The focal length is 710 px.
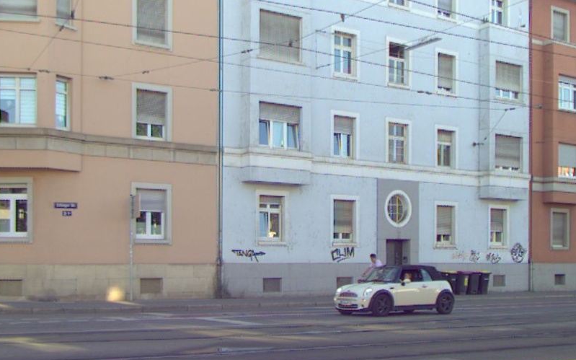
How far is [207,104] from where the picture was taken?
26753mm

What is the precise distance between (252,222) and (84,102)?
25.2 ft

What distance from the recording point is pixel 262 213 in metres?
28.1

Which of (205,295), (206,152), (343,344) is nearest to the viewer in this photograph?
(343,344)

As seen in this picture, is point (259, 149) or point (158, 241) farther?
point (259, 149)

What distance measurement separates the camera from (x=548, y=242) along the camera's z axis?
3781 cm

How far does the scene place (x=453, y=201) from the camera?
3400cm

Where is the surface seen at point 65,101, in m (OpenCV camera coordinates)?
(-7.42, -2.51, 23.56)

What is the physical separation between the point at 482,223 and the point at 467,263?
2.14 meters

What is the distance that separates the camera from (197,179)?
85.8ft

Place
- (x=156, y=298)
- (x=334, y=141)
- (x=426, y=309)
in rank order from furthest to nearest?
1. (x=334, y=141)
2. (x=156, y=298)
3. (x=426, y=309)

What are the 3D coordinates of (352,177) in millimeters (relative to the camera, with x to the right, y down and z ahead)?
(2666, -39, 30491)

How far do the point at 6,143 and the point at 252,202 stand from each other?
9.43 m

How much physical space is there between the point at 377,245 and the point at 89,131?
13.5 m

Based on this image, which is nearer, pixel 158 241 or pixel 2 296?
pixel 2 296

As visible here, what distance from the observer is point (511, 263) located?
36.0 meters

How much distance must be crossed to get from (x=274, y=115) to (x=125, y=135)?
6.11 metres

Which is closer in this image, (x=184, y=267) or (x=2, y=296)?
(x=2, y=296)

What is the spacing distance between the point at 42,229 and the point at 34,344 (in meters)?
13.2

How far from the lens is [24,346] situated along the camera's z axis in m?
10.2

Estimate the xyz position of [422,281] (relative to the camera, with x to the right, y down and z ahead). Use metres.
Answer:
(3.82, 2.82, 20.47)

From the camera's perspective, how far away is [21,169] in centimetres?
2298

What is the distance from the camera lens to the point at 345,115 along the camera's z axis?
30.8m
